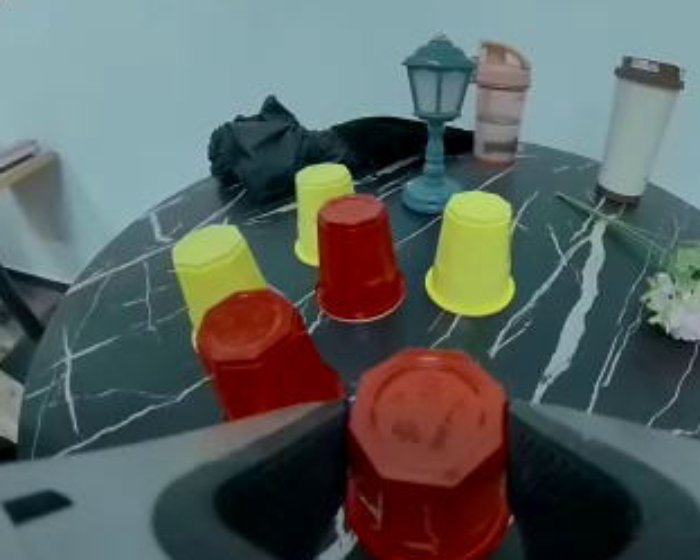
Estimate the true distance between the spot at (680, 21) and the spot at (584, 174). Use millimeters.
approx. 411 mm
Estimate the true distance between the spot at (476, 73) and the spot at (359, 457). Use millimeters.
approx. 514 mm
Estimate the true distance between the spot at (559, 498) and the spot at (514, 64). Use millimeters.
approx. 524 mm
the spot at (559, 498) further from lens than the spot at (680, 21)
nope
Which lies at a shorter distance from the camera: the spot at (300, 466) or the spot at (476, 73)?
the spot at (300, 466)
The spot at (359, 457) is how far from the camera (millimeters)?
approx. 109 mm
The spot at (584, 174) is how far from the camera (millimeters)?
approx. 434 mm
